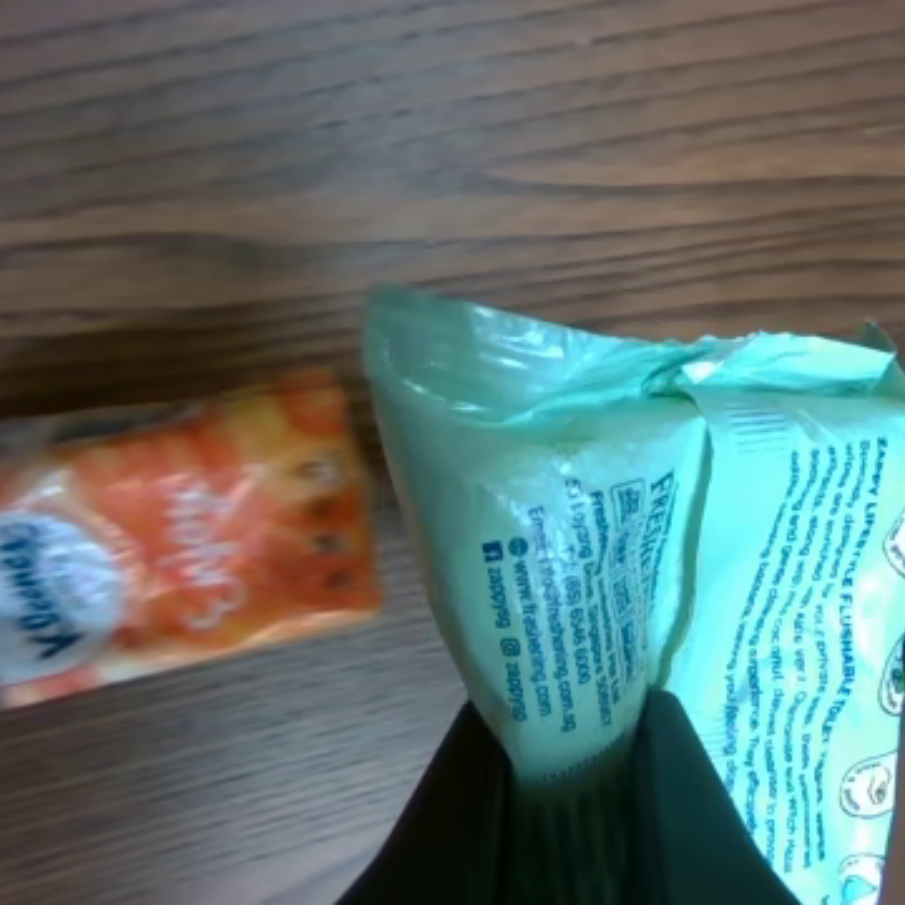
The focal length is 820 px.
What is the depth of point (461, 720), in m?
0.086
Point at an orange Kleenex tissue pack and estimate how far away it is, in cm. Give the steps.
Position in the image: (159, 549)
Edge pixels: (131, 408), (193, 662)
Span in pixels = √((193 - 131)² + (662 - 408)²) = 261 px
Real span ≈ 5.1 cm
Depth = focal length × real span / span in pixels = 820 × 5.1 / 261 = 16.0 cm
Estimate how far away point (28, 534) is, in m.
0.146
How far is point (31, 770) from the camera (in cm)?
18.7
